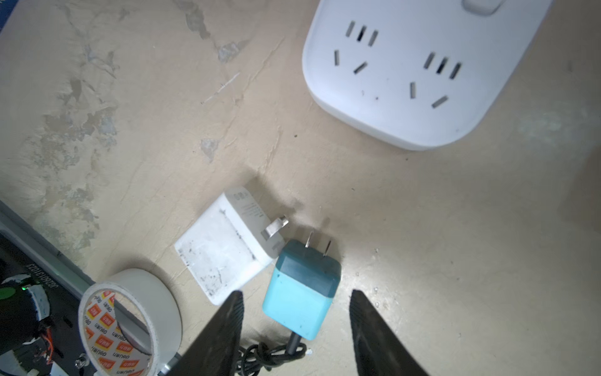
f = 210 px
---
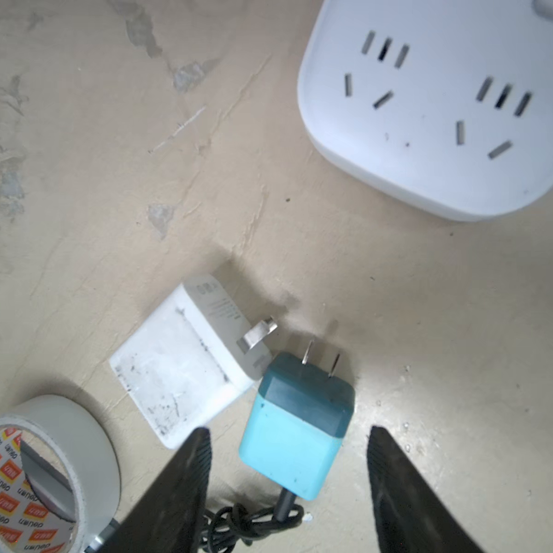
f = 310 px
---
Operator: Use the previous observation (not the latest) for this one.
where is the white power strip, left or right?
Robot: right
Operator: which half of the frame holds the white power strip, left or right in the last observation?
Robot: right
